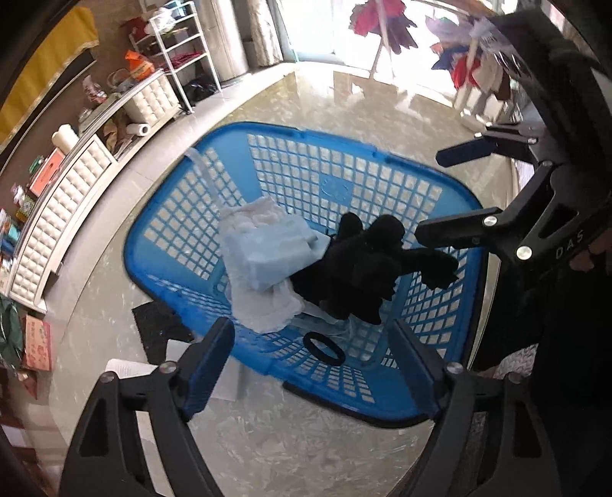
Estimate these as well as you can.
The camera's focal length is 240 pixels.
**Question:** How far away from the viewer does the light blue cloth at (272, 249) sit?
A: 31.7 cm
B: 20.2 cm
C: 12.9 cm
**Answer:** B

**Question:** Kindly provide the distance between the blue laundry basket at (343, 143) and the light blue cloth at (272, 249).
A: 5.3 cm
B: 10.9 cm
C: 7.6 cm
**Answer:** B

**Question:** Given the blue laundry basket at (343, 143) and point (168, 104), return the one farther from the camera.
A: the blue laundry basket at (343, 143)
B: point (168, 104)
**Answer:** B

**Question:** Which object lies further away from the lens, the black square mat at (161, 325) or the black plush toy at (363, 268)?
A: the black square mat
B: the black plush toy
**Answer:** A

